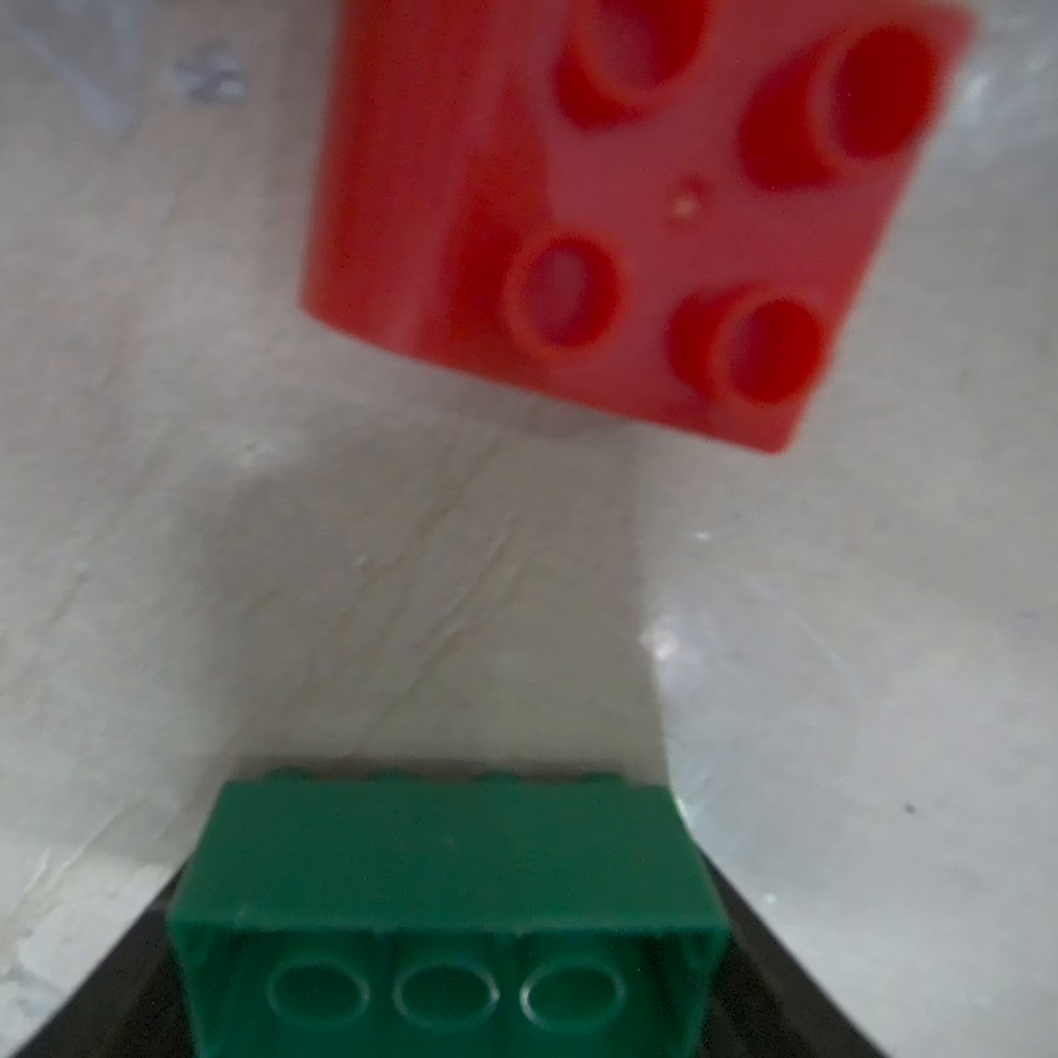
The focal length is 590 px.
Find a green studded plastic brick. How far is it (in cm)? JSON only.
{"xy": [459, 909], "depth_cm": 6.7}
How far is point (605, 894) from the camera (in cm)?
6.9
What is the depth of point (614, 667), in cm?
8.3
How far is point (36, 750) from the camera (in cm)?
8.9
